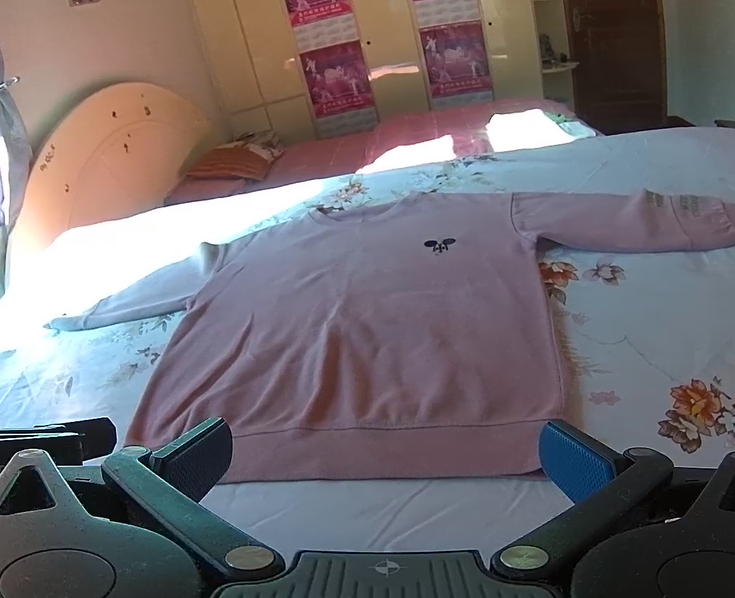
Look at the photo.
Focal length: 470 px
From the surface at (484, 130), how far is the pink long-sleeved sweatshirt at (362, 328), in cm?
157 centimetres.
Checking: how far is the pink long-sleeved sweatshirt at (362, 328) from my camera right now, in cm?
53 centimetres.
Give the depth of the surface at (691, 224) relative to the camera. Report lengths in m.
0.53 metres.
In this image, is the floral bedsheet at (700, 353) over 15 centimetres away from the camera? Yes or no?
Yes.
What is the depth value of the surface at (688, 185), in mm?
629 millimetres.
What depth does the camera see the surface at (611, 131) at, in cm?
294 centimetres.
